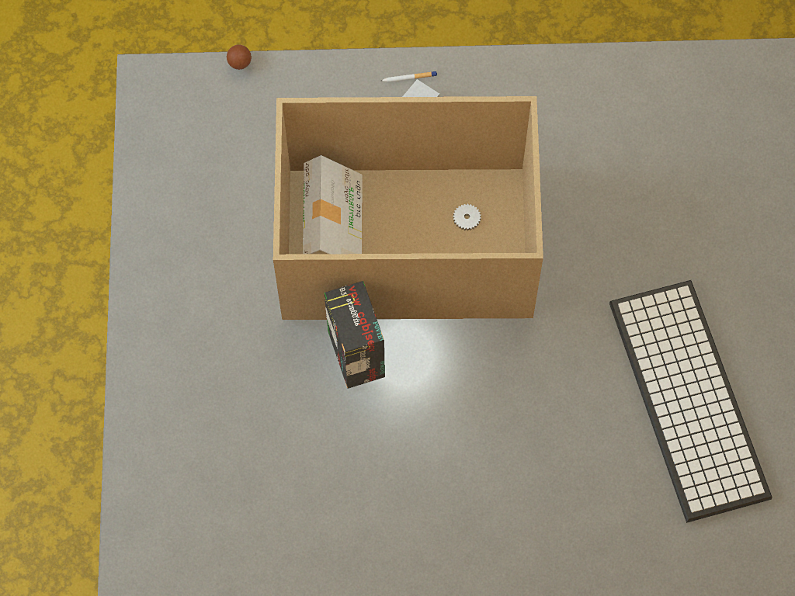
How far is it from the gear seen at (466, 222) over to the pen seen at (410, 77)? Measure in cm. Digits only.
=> 27
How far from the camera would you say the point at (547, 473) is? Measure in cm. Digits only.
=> 276
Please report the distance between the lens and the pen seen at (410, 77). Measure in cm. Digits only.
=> 301
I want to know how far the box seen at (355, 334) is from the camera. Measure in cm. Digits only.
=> 268
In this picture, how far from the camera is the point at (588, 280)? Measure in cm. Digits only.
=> 288
